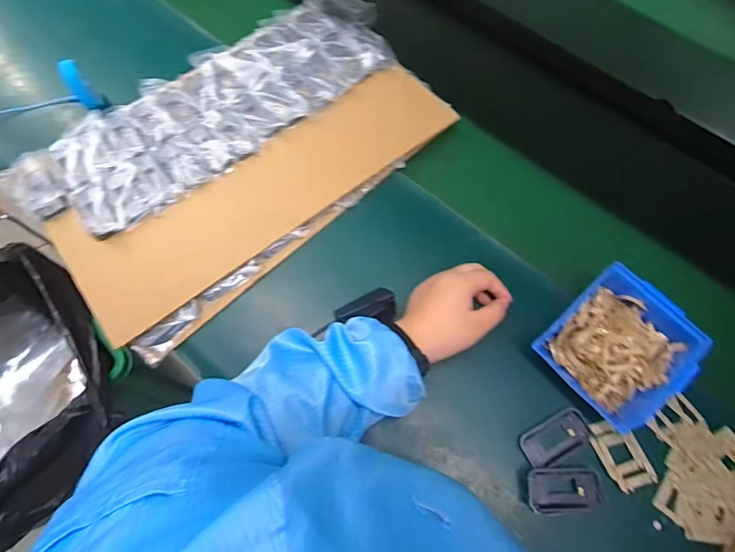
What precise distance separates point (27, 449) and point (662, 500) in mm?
778

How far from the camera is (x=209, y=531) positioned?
19.4 centimetres

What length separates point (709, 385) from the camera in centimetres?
48.0

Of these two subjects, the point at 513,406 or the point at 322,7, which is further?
the point at 322,7

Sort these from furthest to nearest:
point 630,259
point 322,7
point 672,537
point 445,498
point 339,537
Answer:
point 322,7 > point 630,259 > point 672,537 > point 445,498 > point 339,537

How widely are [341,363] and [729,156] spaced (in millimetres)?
603

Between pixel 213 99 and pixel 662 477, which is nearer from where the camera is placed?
pixel 662 477

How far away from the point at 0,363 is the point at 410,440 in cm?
83.0

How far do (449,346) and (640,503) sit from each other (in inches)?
9.69

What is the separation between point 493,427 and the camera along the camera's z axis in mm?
468

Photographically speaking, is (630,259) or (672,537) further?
(630,259)

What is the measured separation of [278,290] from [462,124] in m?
0.355

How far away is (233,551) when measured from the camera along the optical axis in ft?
0.638

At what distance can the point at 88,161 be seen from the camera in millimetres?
551

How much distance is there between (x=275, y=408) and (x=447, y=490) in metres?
0.163

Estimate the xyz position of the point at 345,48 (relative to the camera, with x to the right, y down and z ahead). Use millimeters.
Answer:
(-32, -330, 619)

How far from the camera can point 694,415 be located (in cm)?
46.8

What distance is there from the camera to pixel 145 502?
0.226 m

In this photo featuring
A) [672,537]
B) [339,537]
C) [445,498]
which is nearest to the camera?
[339,537]

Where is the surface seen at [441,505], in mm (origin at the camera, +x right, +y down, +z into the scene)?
(53, 164, 310)

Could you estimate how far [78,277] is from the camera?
2.045 feet

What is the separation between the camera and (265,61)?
1.978ft

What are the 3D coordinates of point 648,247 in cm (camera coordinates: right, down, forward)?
(35.9, -3.6, 55.1)
